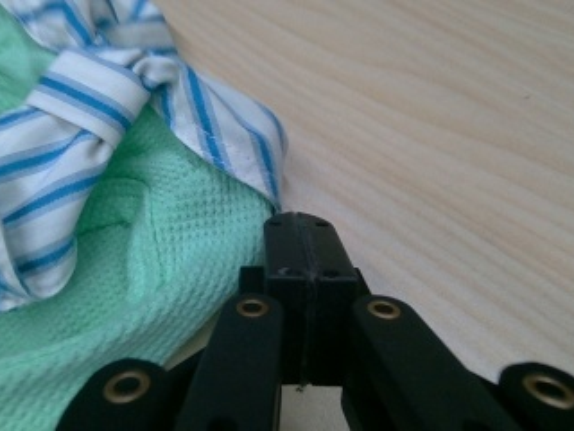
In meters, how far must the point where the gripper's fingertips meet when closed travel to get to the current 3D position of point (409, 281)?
0.042

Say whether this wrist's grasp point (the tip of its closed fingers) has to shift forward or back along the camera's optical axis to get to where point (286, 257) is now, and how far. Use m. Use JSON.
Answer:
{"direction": "back", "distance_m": 0.033}

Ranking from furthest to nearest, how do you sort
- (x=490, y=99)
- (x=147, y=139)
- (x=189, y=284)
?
(x=490, y=99)
(x=147, y=139)
(x=189, y=284)

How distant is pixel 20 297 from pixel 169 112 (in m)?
0.061

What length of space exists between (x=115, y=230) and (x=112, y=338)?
46mm

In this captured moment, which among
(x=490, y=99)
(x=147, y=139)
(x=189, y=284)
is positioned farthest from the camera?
(x=490, y=99)

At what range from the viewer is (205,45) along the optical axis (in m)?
0.168

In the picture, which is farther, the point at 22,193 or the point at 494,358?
the point at 494,358

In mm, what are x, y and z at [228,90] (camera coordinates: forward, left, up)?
(119, 18, 38)

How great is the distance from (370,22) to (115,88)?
12.9 cm

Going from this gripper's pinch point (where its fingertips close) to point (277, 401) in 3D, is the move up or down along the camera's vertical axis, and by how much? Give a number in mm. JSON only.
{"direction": "down", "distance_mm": 19}

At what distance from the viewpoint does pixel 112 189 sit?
0.386ft

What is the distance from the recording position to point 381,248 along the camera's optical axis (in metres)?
0.128

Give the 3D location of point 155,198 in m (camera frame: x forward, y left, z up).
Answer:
(0.115, 0.040, 0.005)

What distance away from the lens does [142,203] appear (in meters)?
0.116

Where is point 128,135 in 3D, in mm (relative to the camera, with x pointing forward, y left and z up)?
(112, 47, 24)

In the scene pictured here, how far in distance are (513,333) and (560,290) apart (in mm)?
22

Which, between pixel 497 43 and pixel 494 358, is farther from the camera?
pixel 497 43

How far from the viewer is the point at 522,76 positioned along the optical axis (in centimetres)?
16.9

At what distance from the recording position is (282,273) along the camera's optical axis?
0.075 metres

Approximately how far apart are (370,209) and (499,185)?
4.7 centimetres

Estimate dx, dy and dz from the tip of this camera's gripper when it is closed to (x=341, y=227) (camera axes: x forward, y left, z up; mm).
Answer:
(18, -18, 3)

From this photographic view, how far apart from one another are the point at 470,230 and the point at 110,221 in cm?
11.7

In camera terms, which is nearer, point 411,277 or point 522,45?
point 411,277

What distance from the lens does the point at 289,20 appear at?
17.9 centimetres

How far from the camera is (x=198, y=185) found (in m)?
0.114

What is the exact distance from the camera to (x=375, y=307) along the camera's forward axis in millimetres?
73
